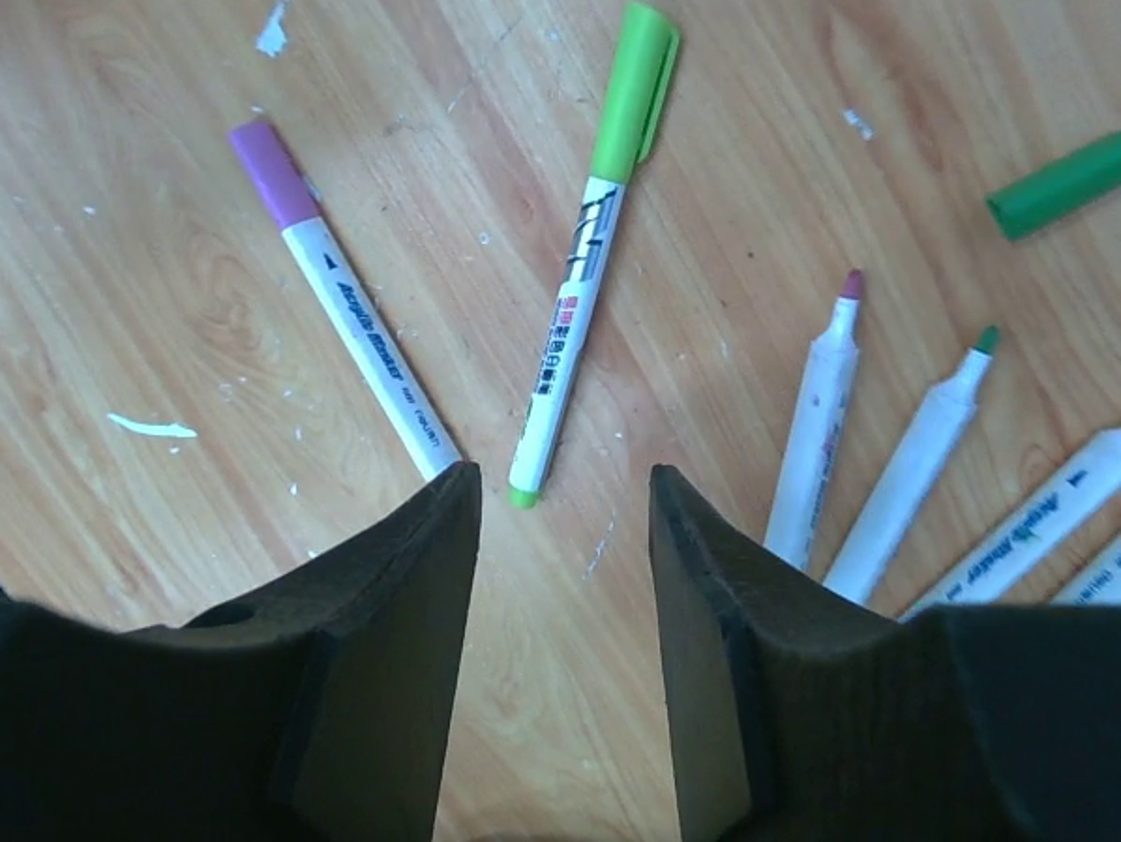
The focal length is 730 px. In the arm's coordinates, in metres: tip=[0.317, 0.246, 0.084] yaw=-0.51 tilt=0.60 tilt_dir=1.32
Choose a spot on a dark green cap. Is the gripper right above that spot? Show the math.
Dark green cap: pixel (1101, 165)
Going straight down, the gripper lands at: (612, 388)
Error right in the image ≈ 0.115 m
Error up in the image ≈ 0.063 m
Image right, in the arm's axes = (cos(yaw), sin(yaw)) = (cos(-0.51), sin(-0.51)) = (0.873, -0.488)
Image up, in the arm's axes = (-sin(yaw), cos(yaw)) = (0.488, 0.873)
Move = error right × image right + error up × image up = 0.115 × (0.873, -0.488) + 0.063 × (0.488, 0.873) = (0.131, -0.001) m
New position = tip + move = (0.317, 0.246) + (0.131, -0.001) = (0.448, 0.245) m
Length of the move = √(0.131² + (-0.001)²) = 0.131 m
Lined up (within 0.02 m)? 0.131 ≥ 0.02, so no
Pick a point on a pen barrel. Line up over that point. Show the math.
Pen barrel: pixel (310, 240)
Going straight down, the gripper lands at: (612, 388)
Error right in the image ≈ -0.087 m
Error up in the image ≈ 0.042 m
Image right, in the arm's axes = (cos(yaw), sin(yaw)) = (cos(-0.51), sin(-0.51)) = (0.873, -0.488)
Image up, in the arm's axes = (-sin(yaw), cos(yaw)) = (0.488, 0.873)
Move = error right × image right + error up × image up = -0.087 × (0.873, -0.488) + 0.042 × (0.488, 0.873) = (-0.055, 0.079) m
New position = tip + move = (0.317, 0.246) + (-0.055, 0.079) = (0.262, 0.325) m
Length of the move = √((-0.055)² + 0.079²) = 0.096 m
Lined up already (within 0.02 m)? 0.096 ≥ 0.02, so no
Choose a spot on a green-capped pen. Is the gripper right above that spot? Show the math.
Green-capped pen: pixel (647, 45)
Going straight down, the gripper lands at: (612, 388)
Error right in the image ≈ 0.010 m
Error up in the image ≈ 0.090 m
Image right, in the arm's axes = (cos(yaw), sin(yaw)) = (cos(-0.51), sin(-0.51)) = (0.873, -0.488)
Image up, in the arm's axes = (-sin(yaw), cos(yaw)) = (0.488, 0.873)
Move = error right × image right + error up × image up = 0.010 × (0.873, -0.488) + 0.090 × (0.488, 0.873) = (0.053, 0.074) m
New position = tip + move = (0.317, 0.246) + (0.053, 0.074) = (0.370, 0.320) m
Length of the move = √(0.053² + 0.074²) = 0.091 m
Lined up (within 0.02 m)? 0.091 ≥ 0.02, so no
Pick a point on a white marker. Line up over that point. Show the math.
White marker: pixel (827, 383)
Going straight down, the gripper lands at: (612, 388)
Error right in the image ≈ 0.059 m
Error up in the image ≈ 0.008 m
Image right, in the arm's axes = (cos(yaw), sin(yaw)) = (cos(-0.51), sin(-0.51)) = (0.873, -0.488)
Image up, in the arm's axes = (-sin(yaw), cos(yaw)) = (0.488, 0.873)
Move = error right × image right + error up × image up = 0.059 × (0.873, -0.488) + 0.008 × (0.488, 0.873) = (0.055, -0.022) m
New position = tip + move = (0.317, 0.246) + (0.055, -0.022) = (0.372, 0.224) m
Length of the move = √(0.055² + (-0.022)²) = 0.059 m
Lined up already (within 0.02 m)? 0.059 ≥ 0.02, so no
